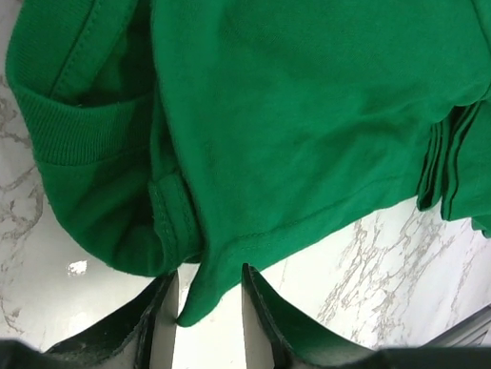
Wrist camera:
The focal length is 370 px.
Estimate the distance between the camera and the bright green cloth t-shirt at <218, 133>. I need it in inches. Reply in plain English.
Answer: Relative to the camera, the bright green cloth t-shirt at <218, 133> sits at a depth of 5 inches.
